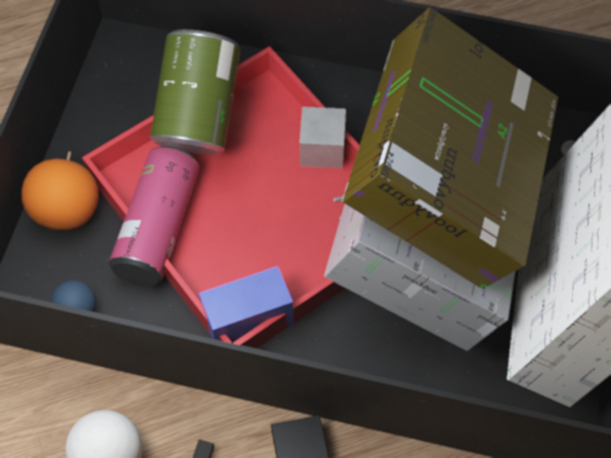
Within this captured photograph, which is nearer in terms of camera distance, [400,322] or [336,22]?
[400,322]

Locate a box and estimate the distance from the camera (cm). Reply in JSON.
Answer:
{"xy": [454, 151], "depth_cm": 98.7}

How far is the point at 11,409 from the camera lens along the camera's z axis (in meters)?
1.08

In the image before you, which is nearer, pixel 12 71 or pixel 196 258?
pixel 196 258

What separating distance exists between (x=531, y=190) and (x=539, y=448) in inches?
8.82

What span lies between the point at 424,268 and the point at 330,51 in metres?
0.35

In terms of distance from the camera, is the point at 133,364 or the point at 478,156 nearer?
the point at 478,156

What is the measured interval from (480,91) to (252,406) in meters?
0.36

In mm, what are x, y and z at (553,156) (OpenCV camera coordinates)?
(256, -75, 1210)

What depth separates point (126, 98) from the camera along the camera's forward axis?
4.092 ft

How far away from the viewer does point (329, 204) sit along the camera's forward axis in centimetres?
118.0

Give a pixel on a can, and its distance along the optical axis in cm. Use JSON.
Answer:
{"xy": [154, 216], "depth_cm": 111.5}

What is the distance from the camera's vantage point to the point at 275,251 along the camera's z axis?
1155 millimetres

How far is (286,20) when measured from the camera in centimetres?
122.5

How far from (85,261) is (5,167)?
12.1 cm

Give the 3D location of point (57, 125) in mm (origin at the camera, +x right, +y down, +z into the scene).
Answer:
(-261, -109, 1230)

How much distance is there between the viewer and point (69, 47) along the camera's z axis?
1.22 metres

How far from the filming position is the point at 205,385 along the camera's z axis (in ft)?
3.53

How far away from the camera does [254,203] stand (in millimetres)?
1181
